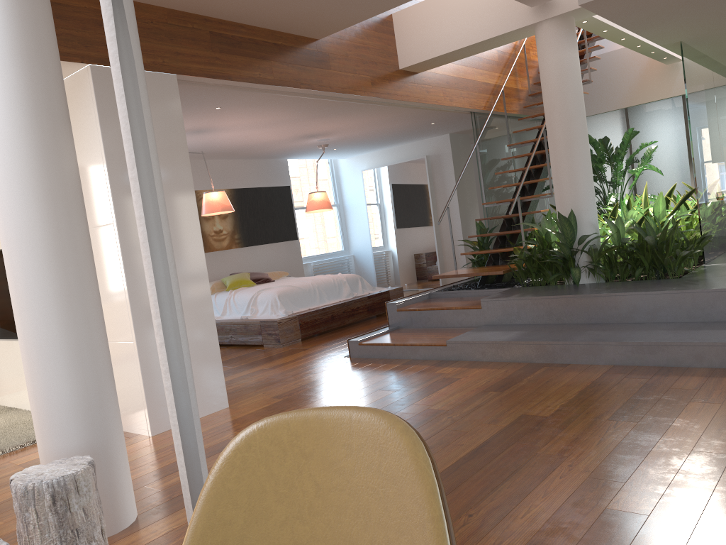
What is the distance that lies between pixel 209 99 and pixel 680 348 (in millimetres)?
4041

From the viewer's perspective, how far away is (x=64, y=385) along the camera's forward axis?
2.45 meters

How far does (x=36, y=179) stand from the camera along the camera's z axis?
2407mm

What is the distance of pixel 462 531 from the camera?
7.09ft

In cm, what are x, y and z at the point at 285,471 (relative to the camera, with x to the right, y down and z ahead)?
(-15, 38, 119)

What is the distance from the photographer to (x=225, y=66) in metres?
4.50

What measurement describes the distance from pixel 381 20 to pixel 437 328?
296 cm

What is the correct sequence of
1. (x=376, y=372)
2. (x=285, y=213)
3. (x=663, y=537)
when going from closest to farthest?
1. (x=663, y=537)
2. (x=376, y=372)
3. (x=285, y=213)

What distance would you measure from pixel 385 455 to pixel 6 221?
1.98 metres

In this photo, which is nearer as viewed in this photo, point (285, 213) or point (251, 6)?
point (251, 6)

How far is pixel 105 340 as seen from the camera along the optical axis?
8.55 ft

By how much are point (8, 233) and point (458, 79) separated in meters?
5.55

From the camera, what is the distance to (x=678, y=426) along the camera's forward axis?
2834 mm

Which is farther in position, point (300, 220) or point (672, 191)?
point (300, 220)

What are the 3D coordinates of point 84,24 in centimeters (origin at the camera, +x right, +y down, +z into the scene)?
(-164, -146, 372)

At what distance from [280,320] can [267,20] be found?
9.78 ft

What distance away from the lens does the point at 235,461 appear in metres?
1.20

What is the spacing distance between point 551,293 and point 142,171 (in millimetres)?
3611

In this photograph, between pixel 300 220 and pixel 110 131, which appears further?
pixel 300 220

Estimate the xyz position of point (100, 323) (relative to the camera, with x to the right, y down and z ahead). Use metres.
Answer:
(-1.08, 0.21, 2.58)

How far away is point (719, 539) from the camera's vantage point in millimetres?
1893

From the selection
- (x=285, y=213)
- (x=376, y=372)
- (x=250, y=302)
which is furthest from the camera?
(x=285, y=213)

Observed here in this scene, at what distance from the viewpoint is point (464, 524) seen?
2209 mm
